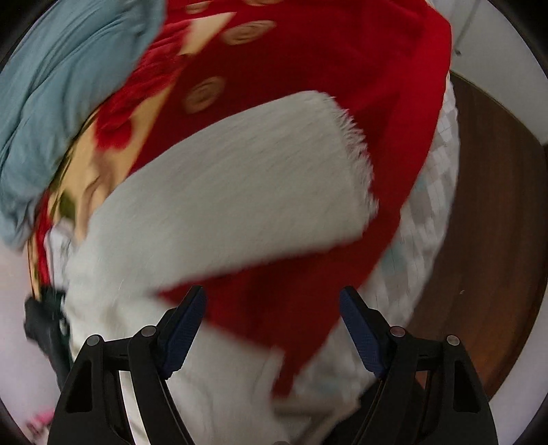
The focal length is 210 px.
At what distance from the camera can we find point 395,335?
6.4 centimetres

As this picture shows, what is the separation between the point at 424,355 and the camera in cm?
5.2

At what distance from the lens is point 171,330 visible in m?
0.071

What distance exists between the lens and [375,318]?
0.252 ft

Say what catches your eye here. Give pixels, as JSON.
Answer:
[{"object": "red blanket", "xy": [308, 62]}]

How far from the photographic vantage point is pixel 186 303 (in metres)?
0.089

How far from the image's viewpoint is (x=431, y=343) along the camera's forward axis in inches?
2.21
